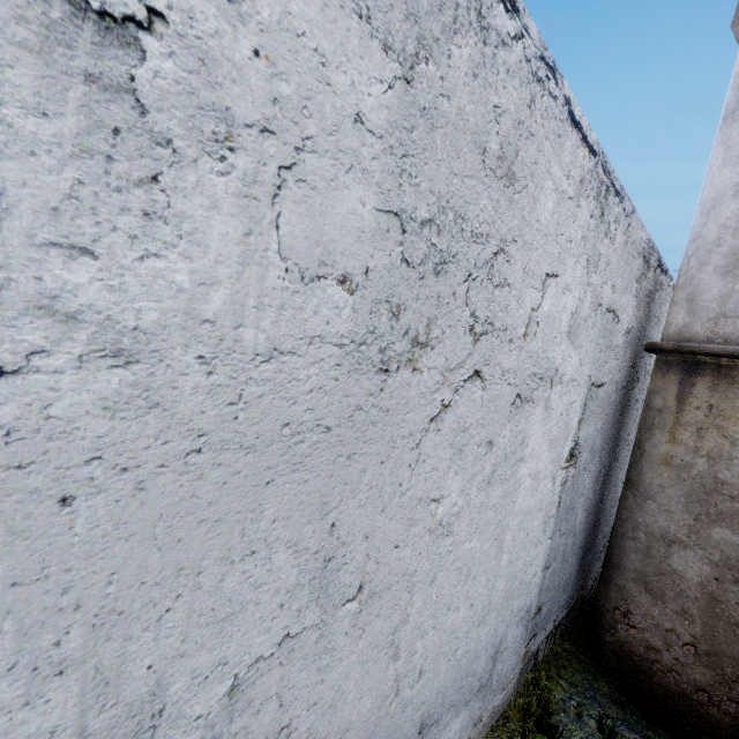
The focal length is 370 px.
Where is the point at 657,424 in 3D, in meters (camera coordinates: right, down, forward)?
(5.11, 0.97, 6.56)

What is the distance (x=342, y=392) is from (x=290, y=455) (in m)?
0.47

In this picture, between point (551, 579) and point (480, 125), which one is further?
point (551, 579)

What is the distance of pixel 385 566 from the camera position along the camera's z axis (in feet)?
9.31

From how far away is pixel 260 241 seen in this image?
1.68 m

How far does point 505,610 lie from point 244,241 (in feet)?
18.3

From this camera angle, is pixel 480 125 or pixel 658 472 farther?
pixel 658 472

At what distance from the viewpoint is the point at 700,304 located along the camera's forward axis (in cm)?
616

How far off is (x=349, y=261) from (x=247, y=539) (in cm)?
158

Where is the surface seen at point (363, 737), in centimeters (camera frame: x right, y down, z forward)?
(-5, 307, 308)

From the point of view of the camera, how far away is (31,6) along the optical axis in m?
1.08

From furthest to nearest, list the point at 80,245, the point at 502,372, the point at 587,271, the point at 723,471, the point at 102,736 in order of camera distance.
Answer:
the point at 723,471 → the point at 587,271 → the point at 502,372 → the point at 102,736 → the point at 80,245

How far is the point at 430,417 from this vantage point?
2.88m

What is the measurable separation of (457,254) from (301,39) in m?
1.58

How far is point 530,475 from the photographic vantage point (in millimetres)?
4668

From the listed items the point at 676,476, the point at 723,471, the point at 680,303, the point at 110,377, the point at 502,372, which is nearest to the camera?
the point at 110,377

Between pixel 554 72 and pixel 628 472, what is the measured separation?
22.8 ft

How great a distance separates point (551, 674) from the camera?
6.61m

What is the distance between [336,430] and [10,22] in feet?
6.47

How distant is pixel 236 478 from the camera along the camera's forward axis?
1820mm

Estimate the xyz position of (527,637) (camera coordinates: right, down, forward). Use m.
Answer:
(2.54, 4.33, 5.96)

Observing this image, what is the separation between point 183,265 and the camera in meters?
1.48

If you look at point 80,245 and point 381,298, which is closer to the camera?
point 80,245
